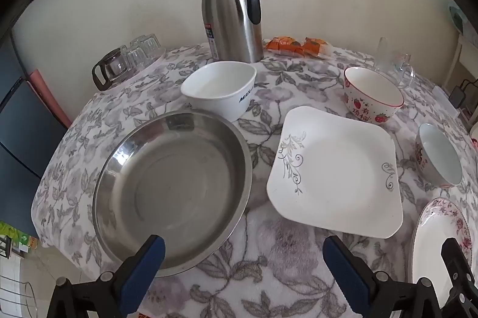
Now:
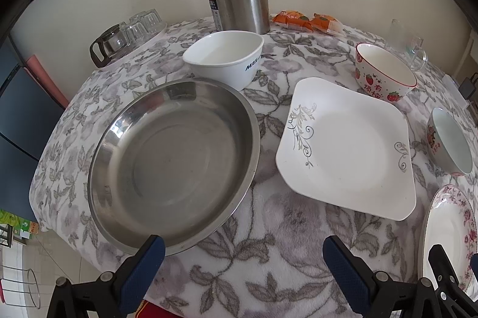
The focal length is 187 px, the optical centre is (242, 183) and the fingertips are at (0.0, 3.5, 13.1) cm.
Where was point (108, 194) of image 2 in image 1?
[112, 218]
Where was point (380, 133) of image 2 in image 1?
[368, 156]
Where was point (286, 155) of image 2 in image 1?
[276, 183]
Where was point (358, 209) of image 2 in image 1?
[346, 231]
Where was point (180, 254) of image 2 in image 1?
[180, 275]
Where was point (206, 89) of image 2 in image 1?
[203, 120]
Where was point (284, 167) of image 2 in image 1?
[274, 196]
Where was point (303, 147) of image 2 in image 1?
[292, 175]
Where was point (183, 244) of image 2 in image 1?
[183, 266]
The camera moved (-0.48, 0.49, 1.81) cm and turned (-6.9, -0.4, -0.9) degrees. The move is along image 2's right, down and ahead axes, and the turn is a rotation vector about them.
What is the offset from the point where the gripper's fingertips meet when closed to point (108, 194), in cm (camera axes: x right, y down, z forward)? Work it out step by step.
Same point in image 1: (112, 218)
Lens distortion: too large to triangulate
Depth ≈ 20.6 cm
Right of the camera ≈ -18.3 cm
Down from the camera ≈ 1.5 cm
Offset = (right, down, depth) − fingertips = (-18.3, 1.5, 20.6) − (0.0, 3.5, 13.1) = (-18.3, -2.0, 7.5) cm
Between the fingers? no
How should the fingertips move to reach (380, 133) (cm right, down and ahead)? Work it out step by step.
Same point in image 1: (368, 156)
Lens distortion: too large to triangulate
Depth ≈ 19.2 cm
Right of the camera ≈ 18.3 cm
Down from the camera ≈ -6.6 cm
Offset = (right, down, depth) − fingertips = (18.3, -6.6, 19.2) − (0.0, 3.5, 13.1) = (18.3, -10.1, 6.1) cm
Between the fingers? no
